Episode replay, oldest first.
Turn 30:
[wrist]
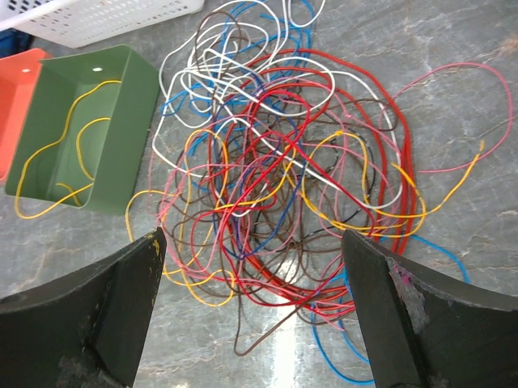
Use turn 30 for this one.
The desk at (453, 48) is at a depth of 27 cm.
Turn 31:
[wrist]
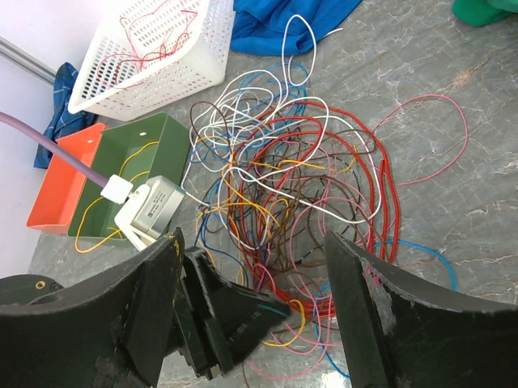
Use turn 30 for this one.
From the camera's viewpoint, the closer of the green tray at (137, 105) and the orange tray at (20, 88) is the green tray.
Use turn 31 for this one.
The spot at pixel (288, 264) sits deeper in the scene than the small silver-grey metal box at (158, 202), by 12 cm.
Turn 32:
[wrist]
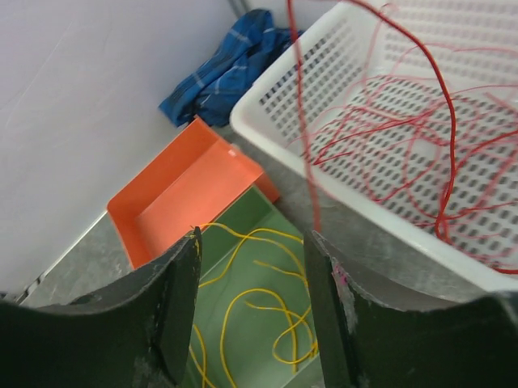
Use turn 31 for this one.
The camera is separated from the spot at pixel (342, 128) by 37 cm.
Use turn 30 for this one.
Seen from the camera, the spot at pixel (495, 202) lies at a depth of 24 cm.
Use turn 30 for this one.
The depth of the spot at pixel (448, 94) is 27 cm.
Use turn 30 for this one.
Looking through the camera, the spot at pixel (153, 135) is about 41 cm away.
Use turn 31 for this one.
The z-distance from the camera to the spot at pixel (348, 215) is 33 cm.
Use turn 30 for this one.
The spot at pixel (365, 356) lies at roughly 25 cm from the camera.
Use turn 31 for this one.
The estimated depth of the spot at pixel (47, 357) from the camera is 5 cm.
